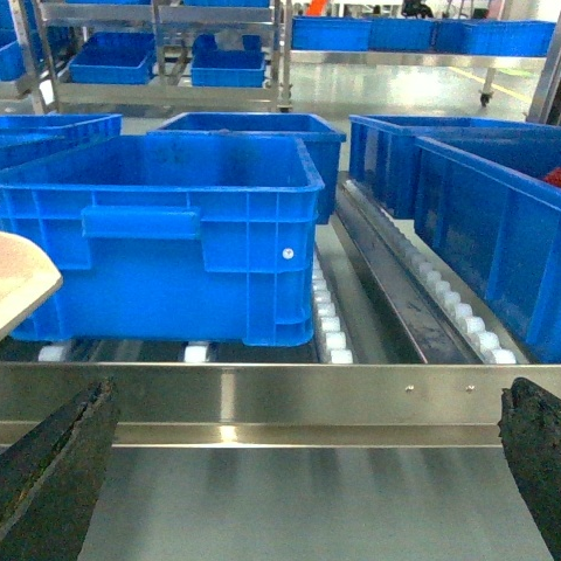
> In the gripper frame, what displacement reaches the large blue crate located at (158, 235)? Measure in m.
Left by 0.106 metres, then down by 0.090 metres, then forward by 0.296 metres.
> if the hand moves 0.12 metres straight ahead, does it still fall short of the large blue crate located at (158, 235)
Yes.
